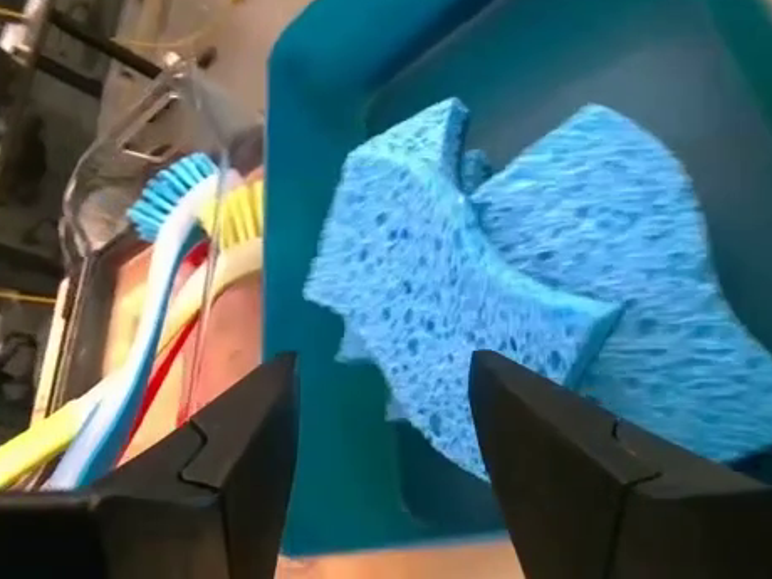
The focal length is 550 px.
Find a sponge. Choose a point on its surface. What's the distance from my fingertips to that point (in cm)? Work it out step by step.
Where the fingertips would meet: at (394, 369), depth ~ 10.9 cm
Sponge: at (586, 210), depth ~ 16.3 cm
Forward = object depth - fingertip depth = 16.3 - 10.9 = 5.4 cm
Right of the fingertips ~ 6.3 cm
Down from the fingertips ~ -3.8 cm
Distance = sqrt(forward**2 + right**2 + down**2) = sqrt(5.4**2 + 6.3**2 + (-3.8)**2) = 9.1 cm
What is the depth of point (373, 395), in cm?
23.4
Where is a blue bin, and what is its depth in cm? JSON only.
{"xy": [668, 47], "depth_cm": 20.4}
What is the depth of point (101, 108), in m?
3.841
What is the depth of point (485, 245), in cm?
17.3
